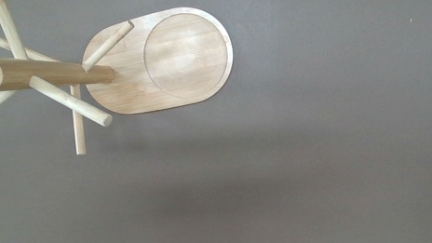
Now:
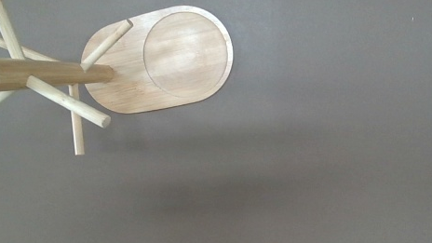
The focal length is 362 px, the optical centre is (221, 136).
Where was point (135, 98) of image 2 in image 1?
[136, 98]
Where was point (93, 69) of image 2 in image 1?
[94, 70]
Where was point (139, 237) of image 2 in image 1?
[139, 237]
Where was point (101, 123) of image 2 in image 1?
[102, 122]
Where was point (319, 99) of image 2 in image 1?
[318, 99]
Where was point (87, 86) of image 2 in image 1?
[88, 86]
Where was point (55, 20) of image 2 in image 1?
[57, 21]
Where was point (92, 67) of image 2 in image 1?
[93, 68]
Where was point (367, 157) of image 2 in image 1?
[366, 158]
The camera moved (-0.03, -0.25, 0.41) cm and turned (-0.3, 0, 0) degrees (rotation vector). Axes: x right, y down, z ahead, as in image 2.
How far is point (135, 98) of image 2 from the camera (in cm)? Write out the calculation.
In image 1: (136, 98)
Lens distortion: small
With the camera's turn undone = (136, 98) rotated by (0.3, 0, 0) degrees = (136, 96)
Disparity in y = 96 − 98 = -2 px, too small to triangulate
Depth by eye ≈ 52.0 cm
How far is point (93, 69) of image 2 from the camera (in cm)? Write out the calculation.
In image 1: (94, 70)
Lens distortion: small
With the camera's turn undone = (94, 70) rotated by (0.3, 0, 0) degrees = (94, 68)
Disparity in x = 94 − 93 = 1 px, too small to triangulate
Depth by eye ≈ 43.7 cm
